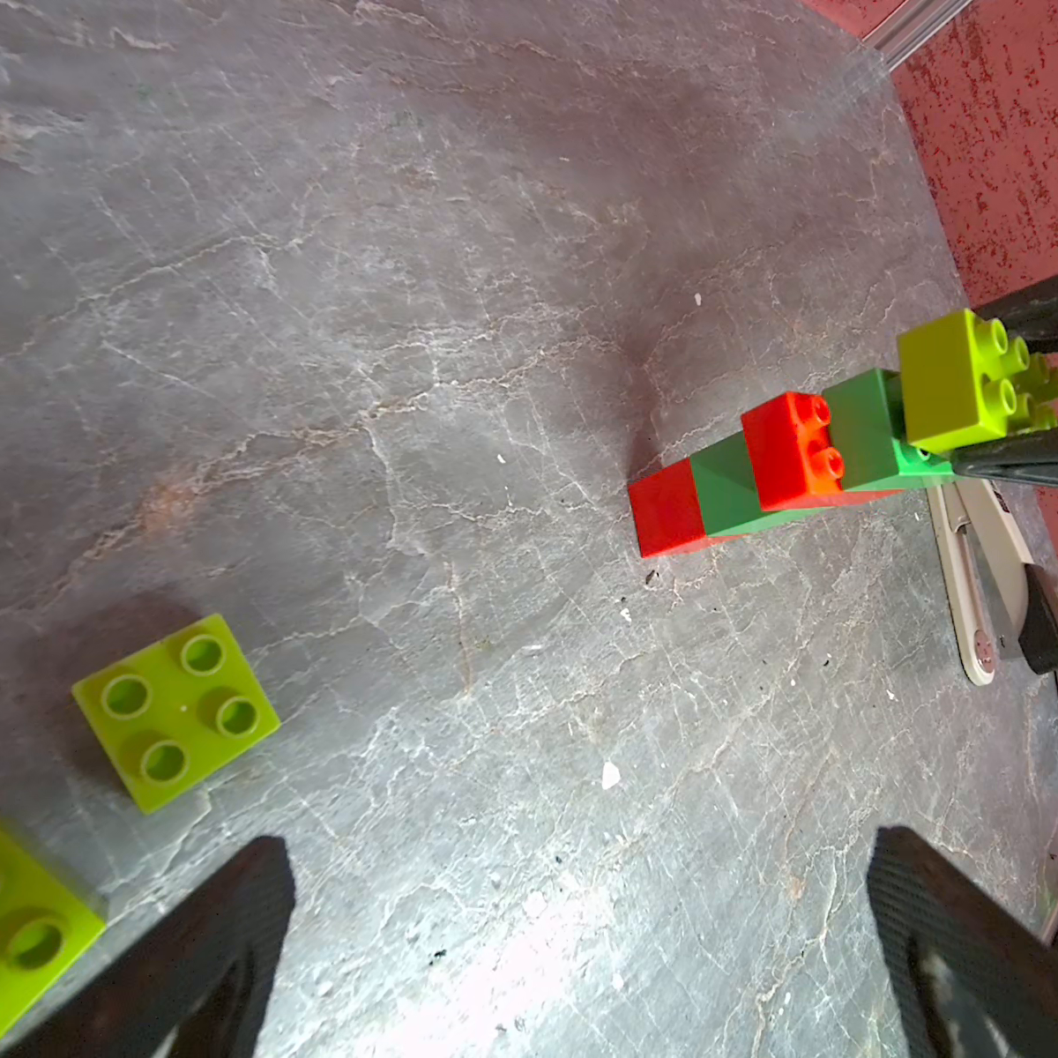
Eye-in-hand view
Q1. If you crop this photo from the top edge downward, is the top lime brick seen at (979,391) the last of the two to be cut away, compared with the square lime brick seen at (179,711)?
A1. no

Q2. If the camera image were flipped horizontally, on which side of the top lime brick seen at (979,391) would the square lime brick seen at (179,711) appear, left or right?
A2. right

Q3. In the camera's image, would moving the square lime brick seen at (179,711) straight to the right head it toward the top lime brick seen at (979,391)?
A3. yes

